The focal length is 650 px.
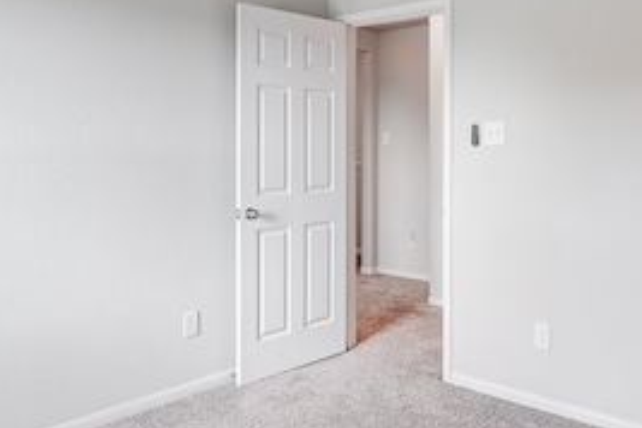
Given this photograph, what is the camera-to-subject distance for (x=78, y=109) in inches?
115

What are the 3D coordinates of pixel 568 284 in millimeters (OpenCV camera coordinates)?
(1153, 317, 2953)

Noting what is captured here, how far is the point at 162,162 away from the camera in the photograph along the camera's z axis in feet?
10.5

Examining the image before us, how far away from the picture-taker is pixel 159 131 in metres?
3.19

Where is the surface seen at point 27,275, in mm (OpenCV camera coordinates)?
(-1159, 224, 2857)

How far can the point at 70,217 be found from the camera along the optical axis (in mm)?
2951

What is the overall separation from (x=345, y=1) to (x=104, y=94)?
1.57 meters

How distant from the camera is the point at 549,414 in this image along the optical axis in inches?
121

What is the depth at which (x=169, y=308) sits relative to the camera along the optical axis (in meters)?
3.33

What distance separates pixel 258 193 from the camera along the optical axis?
3.49m

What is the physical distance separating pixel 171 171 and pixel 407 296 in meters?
2.59

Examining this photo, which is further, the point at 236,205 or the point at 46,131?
the point at 236,205

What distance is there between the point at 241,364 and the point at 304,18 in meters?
1.86

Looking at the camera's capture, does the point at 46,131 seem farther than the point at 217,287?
No

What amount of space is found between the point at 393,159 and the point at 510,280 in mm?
2878

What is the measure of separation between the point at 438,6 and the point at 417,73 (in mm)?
2369

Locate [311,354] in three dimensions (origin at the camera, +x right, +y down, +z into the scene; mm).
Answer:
(-25, 763, 3817)

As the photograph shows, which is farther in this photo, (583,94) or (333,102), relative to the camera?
(333,102)

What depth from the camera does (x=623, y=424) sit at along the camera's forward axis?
9.29ft

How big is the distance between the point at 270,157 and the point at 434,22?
2.11m

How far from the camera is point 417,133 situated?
5.68m
